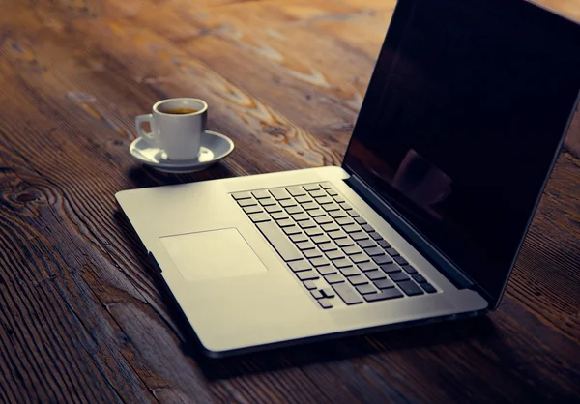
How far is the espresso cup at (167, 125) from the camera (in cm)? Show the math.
Endpoints: (135, 125), (205, 125)
Real size ~ 10.2 cm
Size in the image = 205 - 135 = 70 px
Focal length ~ 780 px
Depth = focal length * real size / size in the image = 780 * 10.2 / 70 = 113.7 cm
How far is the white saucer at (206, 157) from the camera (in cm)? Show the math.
Endpoints: (131, 154), (234, 144)
Real size ~ 15.2 cm
Size in the image = sqrt((234 - 131)**2 + (154 - 144)**2) = 103 px
Depth = focal length * real size / size in the image = 780 * 15.2 / 103 = 115.1 cm
